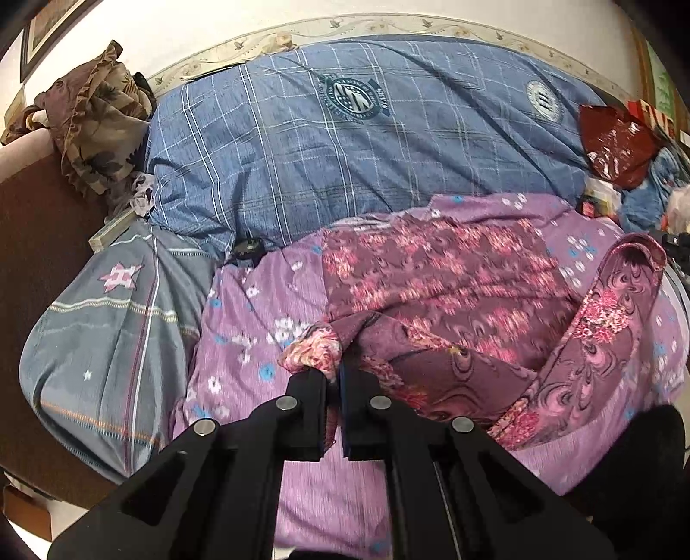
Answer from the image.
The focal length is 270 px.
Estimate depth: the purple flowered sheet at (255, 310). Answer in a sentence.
The purple flowered sheet at (255, 310) sits 15.8 in from the camera.
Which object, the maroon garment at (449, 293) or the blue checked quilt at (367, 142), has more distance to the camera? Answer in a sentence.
When the maroon garment at (449, 293) and the blue checked quilt at (367, 142) are compared by camera distance, the farther is the blue checked quilt.
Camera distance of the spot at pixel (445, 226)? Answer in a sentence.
From where the picture was taken, the spot at pixel (445, 226) is about 17.5 in away.
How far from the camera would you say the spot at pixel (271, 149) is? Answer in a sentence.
From the viewpoint of this photo, the spot at pixel (271, 149) is 19.2 in away.
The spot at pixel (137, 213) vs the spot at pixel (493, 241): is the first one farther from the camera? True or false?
true
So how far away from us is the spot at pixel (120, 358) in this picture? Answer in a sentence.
Along the camera's viewing axis, the spot at pixel (120, 358) is 10.5 in out.
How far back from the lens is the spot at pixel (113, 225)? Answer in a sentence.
In this image, the depth of the spot at pixel (113, 225) is roughly 18.1 in.
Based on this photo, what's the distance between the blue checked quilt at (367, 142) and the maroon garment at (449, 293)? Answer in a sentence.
The distance of the blue checked quilt at (367, 142) from the maroon garment at (449, 293) is about 13.3 in.
